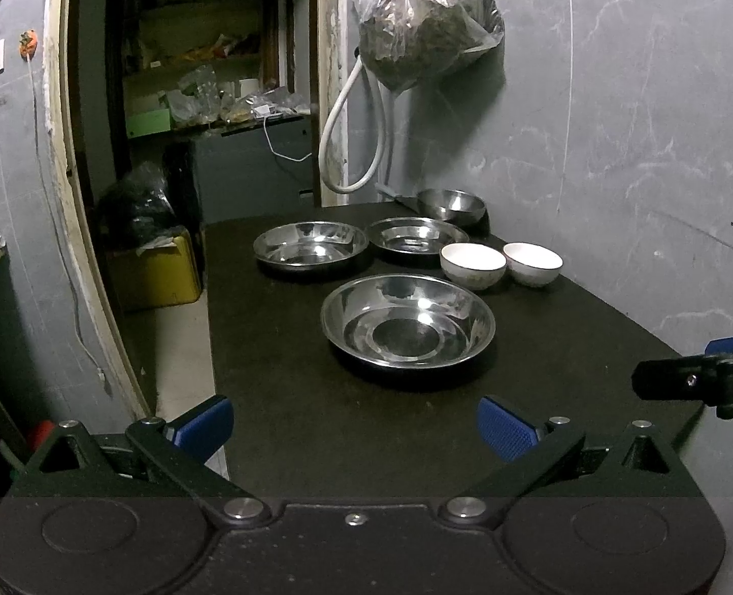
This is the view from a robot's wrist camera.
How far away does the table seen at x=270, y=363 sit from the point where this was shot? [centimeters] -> 34.1cm
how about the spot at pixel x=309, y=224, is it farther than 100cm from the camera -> no
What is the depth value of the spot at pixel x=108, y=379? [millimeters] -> 977mm
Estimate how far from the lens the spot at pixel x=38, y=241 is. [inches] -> 28.2in
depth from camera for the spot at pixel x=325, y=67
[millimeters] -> 884mm
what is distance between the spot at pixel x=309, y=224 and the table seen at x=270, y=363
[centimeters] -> 30.1cm
